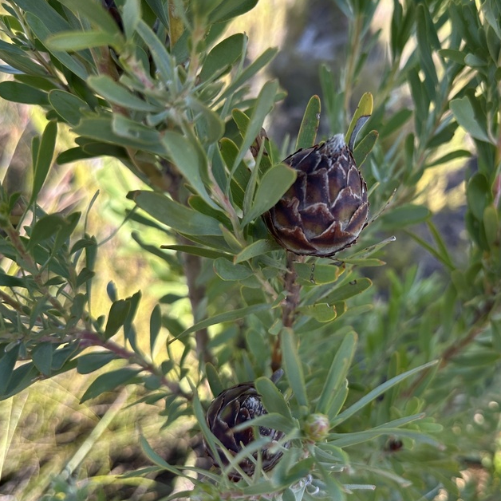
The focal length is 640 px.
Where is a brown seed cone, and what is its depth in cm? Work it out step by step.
Pixel: (321, 201)
Edges: (303, 254), (343, 137)
Apparent size = √((343 − 303)² + (254 − 137)²) = 124 px
Real size ≈ 4.0 cm
Distance from the camera = focal length × real size ÷ apparent size = 640 × 4.0 ÷ 124 = 20.6 cm
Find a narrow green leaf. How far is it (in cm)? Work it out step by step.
Pixel: (377, 393)
Edges: (331, 423), (436, 360)
Apparent size = √((436 − 331)² + (423 − 360)²) = 122 px
Real size ≈ 4.1 cm
Distance from the camera = focal length × real size ÷ apparent size = 640 × 4.1 ÷ 122 = 21.5 cm
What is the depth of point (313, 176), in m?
0.206
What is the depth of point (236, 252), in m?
0.216
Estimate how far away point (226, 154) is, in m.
0.217
